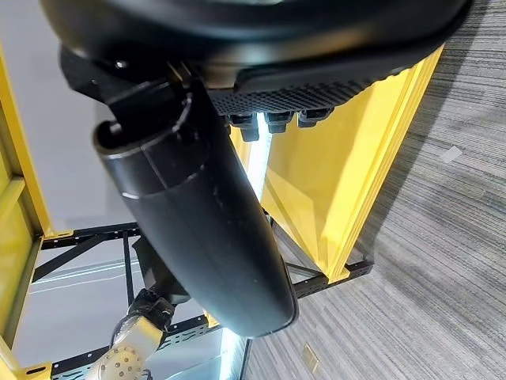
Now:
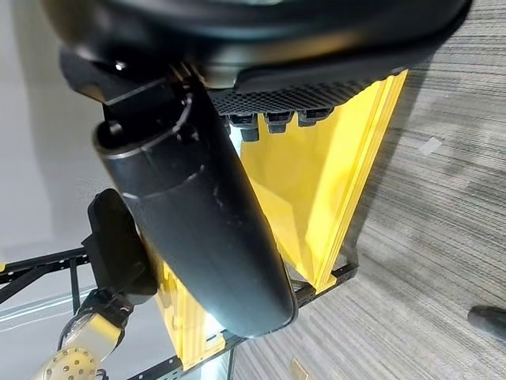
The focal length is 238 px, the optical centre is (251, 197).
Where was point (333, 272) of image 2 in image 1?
[347, 266]
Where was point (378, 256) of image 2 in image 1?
[393, 255]
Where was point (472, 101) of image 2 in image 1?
[494, 114]
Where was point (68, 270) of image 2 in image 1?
[121, 240]
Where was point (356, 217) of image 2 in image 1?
[375, 217]
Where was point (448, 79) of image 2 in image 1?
[473, 91]
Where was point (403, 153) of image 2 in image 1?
[425, 160]
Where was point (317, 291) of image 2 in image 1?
[330, 281]
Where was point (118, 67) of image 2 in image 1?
on the gripper
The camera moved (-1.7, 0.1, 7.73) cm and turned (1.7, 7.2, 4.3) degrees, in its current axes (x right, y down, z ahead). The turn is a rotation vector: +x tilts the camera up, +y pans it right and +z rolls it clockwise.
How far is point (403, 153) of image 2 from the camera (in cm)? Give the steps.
Match in image 1: (425, 160)
Lens distortion: small
With the camera's turn undone = (425, 160) rotated by (-1.7, -7.2, -4.3) degrees = (379, 159)
Parallax in x = 379 - 403 = -24 px
Pixels from centre = 379 - 251 = 128 px
Depth = (focal length * move right - pixels from centre * move ahead) / parallax = (238 * (-1.7) - 128 * 7.73) / (-24) = (-404.6 - 989.44) / (-24) = -1394.04 / (-24) = 58.1 cm
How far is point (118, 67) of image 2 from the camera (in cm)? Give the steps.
Match in image 1: it moves with the camera, so can't triangulate
Depth by eye ≈ 5.1 cm
